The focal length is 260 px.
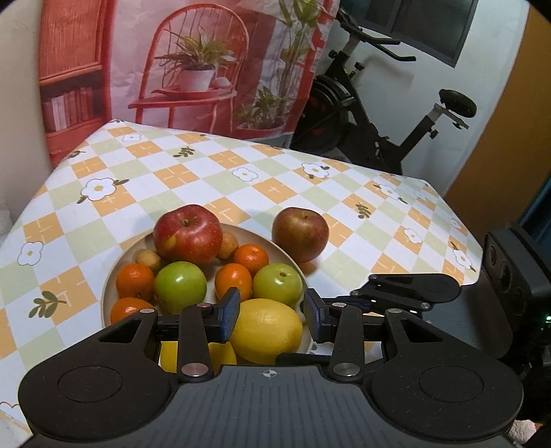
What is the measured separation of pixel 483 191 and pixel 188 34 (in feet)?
3.782

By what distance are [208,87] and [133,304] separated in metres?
0.868

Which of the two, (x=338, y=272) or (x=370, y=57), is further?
(x=370, y=57)

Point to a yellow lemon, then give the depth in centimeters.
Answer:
(266, 330), 17.1 centimeters

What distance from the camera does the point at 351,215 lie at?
41.2 cm

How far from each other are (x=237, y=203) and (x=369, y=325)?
289 mm

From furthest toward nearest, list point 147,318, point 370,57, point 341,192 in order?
point 370,57
point 341,192
point 147,318

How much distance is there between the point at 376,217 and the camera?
0.428m

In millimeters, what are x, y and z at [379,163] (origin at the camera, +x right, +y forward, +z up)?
(568, 1222, 360)

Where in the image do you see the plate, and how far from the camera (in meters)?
(110, 279), 0.197 meters

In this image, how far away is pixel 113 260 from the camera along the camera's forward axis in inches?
9.41

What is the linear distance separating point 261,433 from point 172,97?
35.84 inches

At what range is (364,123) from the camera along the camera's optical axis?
1206mm

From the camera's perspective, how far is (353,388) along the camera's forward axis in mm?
52

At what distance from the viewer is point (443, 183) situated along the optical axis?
1.262m

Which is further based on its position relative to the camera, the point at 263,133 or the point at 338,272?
the point at 263,133

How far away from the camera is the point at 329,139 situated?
4.543ft

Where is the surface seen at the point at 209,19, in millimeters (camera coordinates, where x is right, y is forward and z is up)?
(-196, 600, 688)

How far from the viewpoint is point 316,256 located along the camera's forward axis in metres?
0.292
